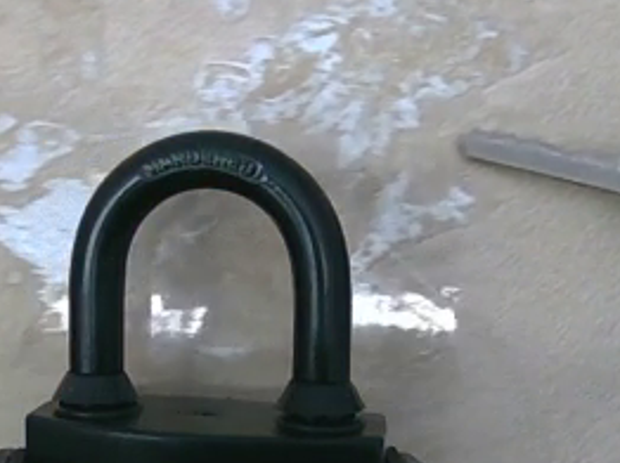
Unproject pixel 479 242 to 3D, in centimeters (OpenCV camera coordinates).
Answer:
(2.8, 0.2, 16.3)

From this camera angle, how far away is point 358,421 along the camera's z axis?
0.13 m

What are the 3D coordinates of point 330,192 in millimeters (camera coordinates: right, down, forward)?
(3, -6, 161)

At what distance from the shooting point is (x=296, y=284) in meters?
0.13

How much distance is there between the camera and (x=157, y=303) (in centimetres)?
15.8

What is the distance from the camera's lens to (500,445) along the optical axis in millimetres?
161

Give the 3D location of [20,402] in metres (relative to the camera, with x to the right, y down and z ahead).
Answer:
(-0.050, 0.029, 0.155)

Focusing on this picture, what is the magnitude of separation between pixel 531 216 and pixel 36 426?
0.09 metres

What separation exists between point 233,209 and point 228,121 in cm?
1.5

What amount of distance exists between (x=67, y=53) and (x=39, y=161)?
19 millimetres

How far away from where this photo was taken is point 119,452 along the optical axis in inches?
4.75

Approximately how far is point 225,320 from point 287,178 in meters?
0.04

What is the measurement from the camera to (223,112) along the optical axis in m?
0.16

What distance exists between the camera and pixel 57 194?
0.16 m

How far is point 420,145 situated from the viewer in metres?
0.16

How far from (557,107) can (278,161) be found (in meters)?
0.06

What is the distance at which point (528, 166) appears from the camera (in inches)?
6.34
